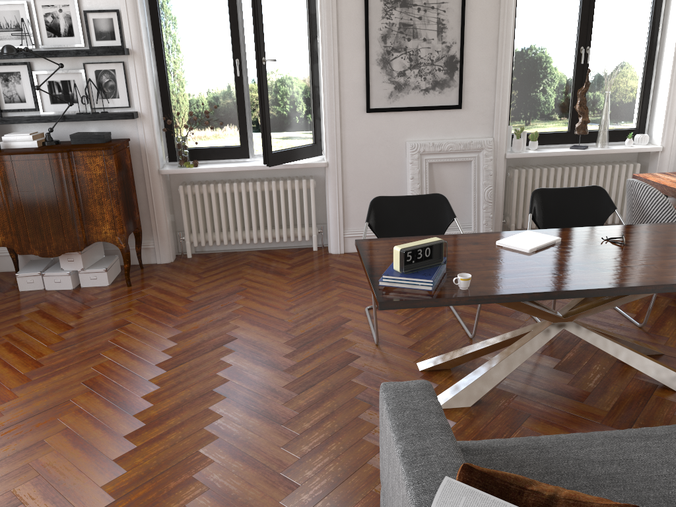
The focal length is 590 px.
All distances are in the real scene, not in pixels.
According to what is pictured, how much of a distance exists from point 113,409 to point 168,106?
319 centimetres

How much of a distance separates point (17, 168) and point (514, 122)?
176 inches

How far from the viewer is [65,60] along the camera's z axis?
503 cm

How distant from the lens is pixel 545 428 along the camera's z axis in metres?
2.96

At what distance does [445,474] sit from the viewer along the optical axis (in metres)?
1.69

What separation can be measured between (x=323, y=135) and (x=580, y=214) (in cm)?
253

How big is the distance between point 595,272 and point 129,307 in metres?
3.43

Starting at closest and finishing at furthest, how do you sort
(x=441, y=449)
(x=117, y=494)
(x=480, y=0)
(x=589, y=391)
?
(x=441, y=449), (x=117, y=494), (x=589, y=391), (x=480, y=0)

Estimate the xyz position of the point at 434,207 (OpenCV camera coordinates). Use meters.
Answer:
(0.69, -0.42, 4.19)

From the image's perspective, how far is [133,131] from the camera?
526cm

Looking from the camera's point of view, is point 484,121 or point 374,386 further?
point 484,121

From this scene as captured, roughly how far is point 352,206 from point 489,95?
1.63 meters

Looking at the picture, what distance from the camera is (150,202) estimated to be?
545 centimetres

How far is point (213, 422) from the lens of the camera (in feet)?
10.2

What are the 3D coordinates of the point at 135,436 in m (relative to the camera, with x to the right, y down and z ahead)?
(-1.04, 0.88, 3.01)

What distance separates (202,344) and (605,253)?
8.45 feet

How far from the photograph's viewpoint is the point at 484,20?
204 inches

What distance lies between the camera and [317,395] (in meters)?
3.32

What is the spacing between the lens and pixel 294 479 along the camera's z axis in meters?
2.66

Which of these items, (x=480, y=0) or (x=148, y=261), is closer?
(x=480, y=0)

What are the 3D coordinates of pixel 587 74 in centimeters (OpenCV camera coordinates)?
(234, -180, 549)

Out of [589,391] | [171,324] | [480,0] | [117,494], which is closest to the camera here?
[117,494]
